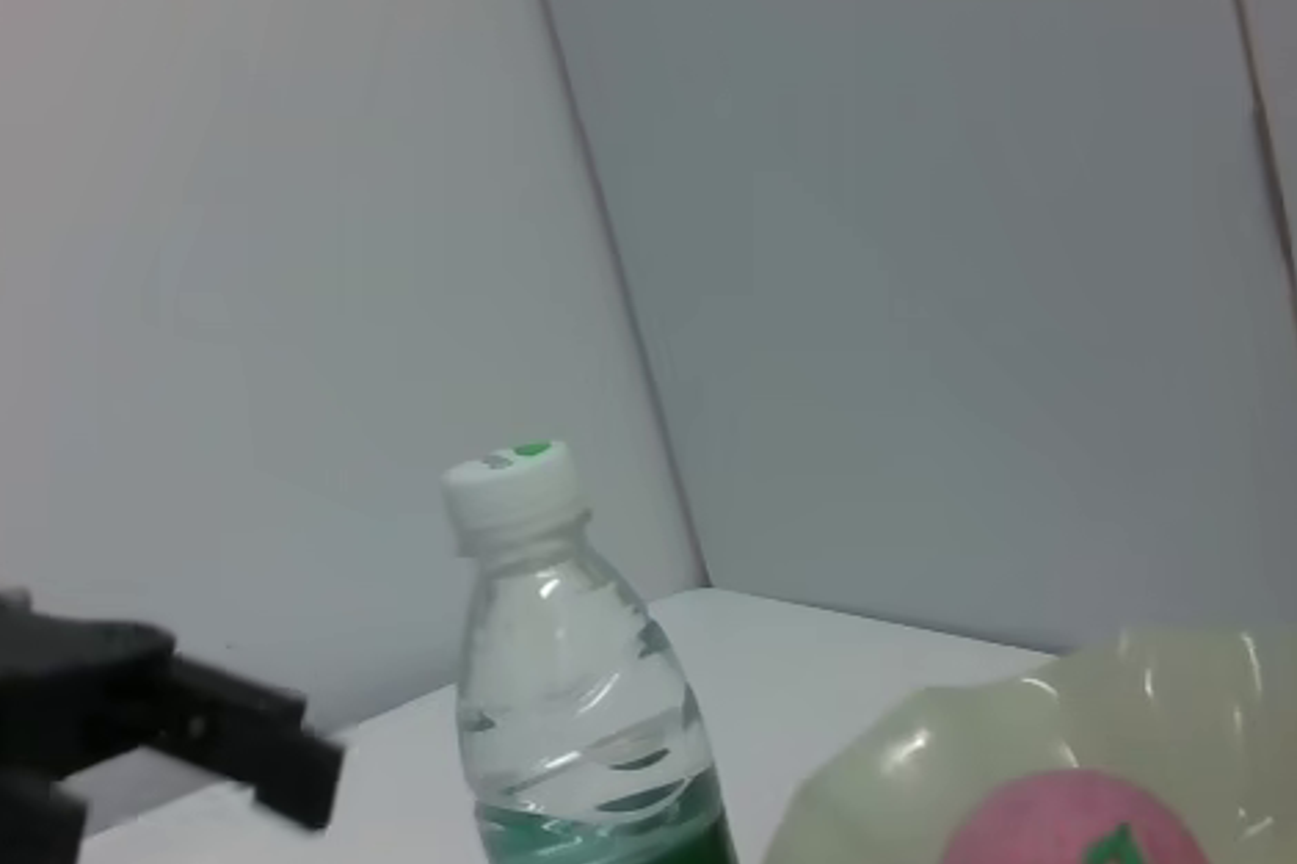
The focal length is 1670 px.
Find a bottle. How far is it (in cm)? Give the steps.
Position in the image: (594, 815)
Endpoints: (476, 813), (709, 754)
Apparent size = √((709 - 476)² + (813 - 754)²) = 240 px
True size ≈ 5.8 cm
Depth = focal length × true size / apparent size = 1670 × 5.8 / 240 = 40.4 cm
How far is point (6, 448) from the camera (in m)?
0.790
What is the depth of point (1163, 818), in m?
0.416
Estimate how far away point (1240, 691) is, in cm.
49.6
